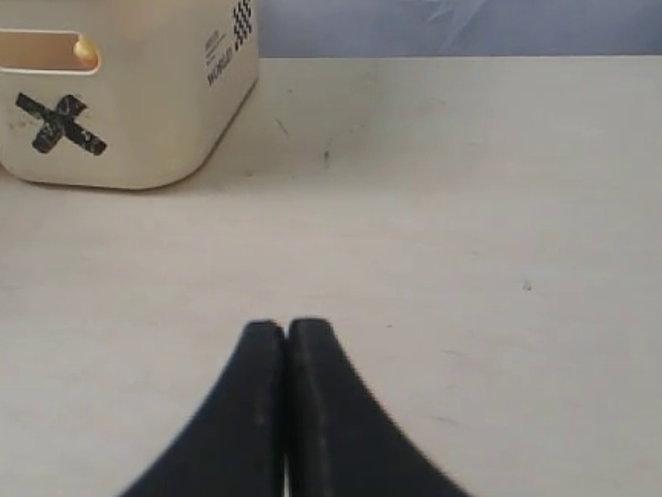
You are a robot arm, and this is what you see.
How far does the camera sit from the point at 496,303? No need to be exact.
Answer:
about 400 mm
How far does the camera sit from the point at 369,42? No need to be exact.
Answer:
about 783 mm
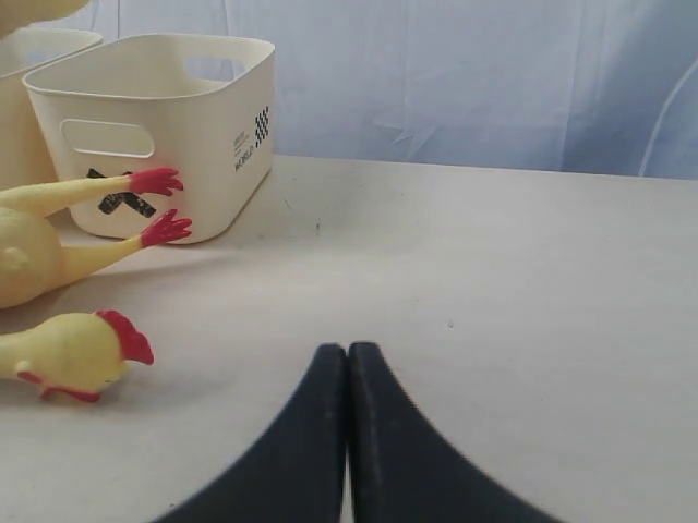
How far does the camera sit from the point at 450,159? No need to be exact.
Answer:
about 754 mm
How far does the camera sit from the point at 658,157? No need to be exact.
Answer:
about 694 mm
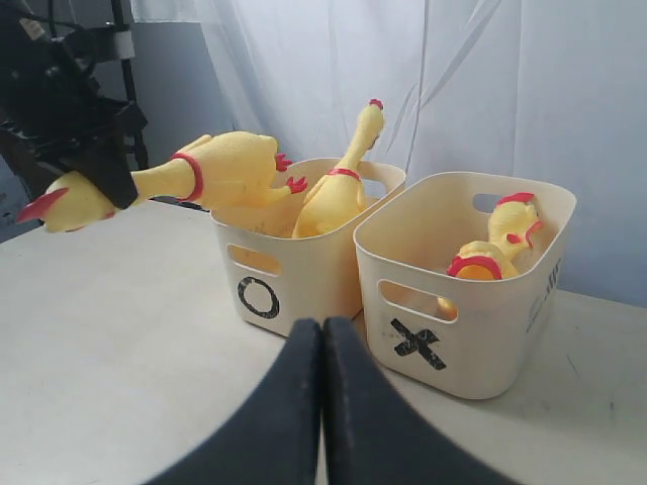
How far does the camera sit from the point at 245,25? No need to be exact.
Answer:
about 925 mm
How far does the camera sit from the point at 350,231? No need to be exact.
Answer:
about 526 mm
